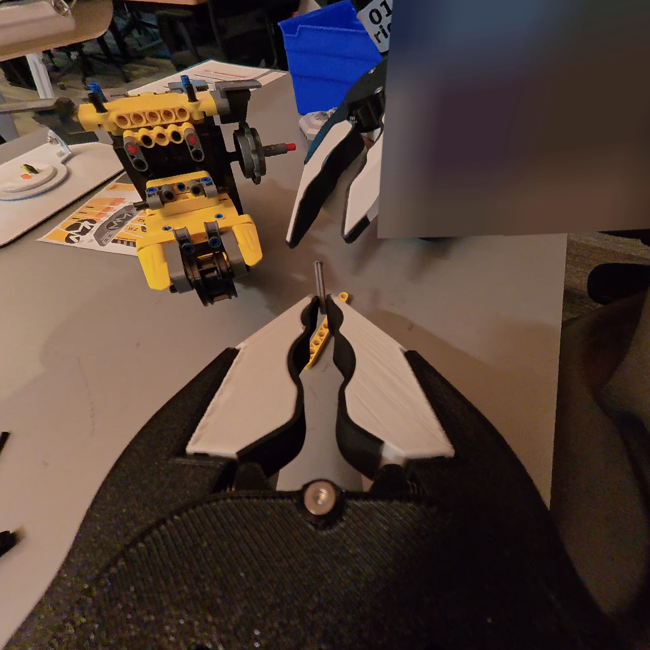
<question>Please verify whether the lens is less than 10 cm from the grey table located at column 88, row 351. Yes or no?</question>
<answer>no</answer>
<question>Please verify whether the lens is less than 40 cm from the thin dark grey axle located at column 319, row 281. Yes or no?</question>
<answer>yes</answer>
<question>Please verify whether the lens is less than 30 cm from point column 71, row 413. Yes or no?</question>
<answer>yes</answer>
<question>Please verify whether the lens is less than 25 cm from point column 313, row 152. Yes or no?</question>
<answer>yes</answer>
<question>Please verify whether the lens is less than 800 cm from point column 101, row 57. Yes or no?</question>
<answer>yes</answer>
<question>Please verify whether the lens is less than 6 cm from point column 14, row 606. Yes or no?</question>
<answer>no</answer>
